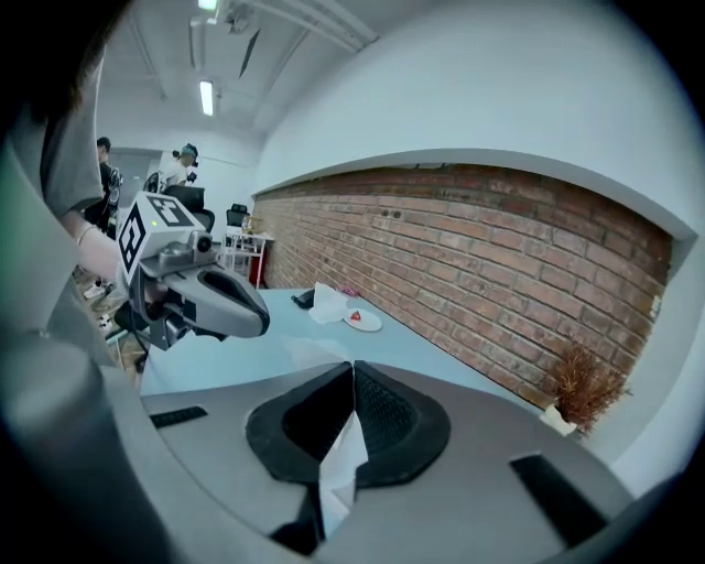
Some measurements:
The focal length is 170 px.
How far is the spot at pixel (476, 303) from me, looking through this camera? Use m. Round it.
0.49 metres
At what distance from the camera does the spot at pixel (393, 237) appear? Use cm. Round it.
74 centimetres
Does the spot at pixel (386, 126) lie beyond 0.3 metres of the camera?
yes
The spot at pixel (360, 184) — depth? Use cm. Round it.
90 centimetres
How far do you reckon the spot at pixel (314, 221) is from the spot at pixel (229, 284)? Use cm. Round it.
122 centimetres
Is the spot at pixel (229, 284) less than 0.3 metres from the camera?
yes
